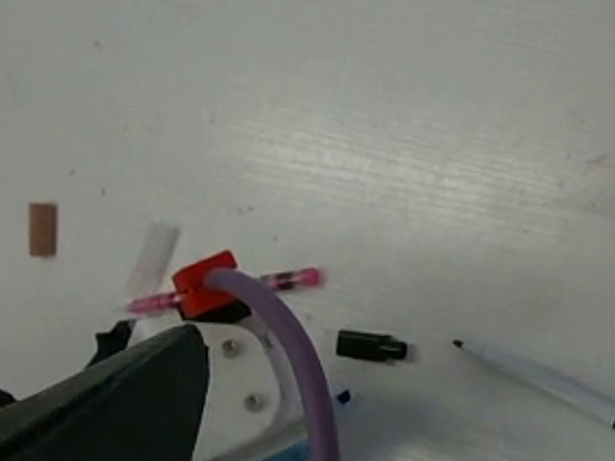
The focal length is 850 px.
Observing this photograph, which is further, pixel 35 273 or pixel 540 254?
pixel 35 273

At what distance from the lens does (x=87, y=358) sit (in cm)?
50.6

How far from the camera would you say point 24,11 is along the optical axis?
55.7 cm

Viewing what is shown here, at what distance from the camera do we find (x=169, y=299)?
474 millimetres

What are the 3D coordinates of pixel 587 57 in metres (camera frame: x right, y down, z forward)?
(0.130, -0.081, 0.380)

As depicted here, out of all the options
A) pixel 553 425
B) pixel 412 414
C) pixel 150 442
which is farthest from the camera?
pixel 412 414

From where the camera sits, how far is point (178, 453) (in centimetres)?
14.3

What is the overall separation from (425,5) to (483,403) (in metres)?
0.198

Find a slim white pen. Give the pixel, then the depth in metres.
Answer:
(542, 382), 0.372 metres

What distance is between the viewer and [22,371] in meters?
0.528

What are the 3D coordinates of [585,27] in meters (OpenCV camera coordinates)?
(0.129, -0.095, 0.382)

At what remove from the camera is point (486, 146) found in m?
0.400

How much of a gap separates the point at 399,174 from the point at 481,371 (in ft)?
0.344

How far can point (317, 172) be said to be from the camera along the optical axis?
44.5cm

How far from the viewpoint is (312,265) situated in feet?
1.444

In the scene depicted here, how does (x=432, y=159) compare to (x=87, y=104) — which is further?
(x=87, y=104)

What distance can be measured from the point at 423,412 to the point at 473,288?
0.209 feet

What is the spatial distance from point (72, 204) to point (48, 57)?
0.092 meters
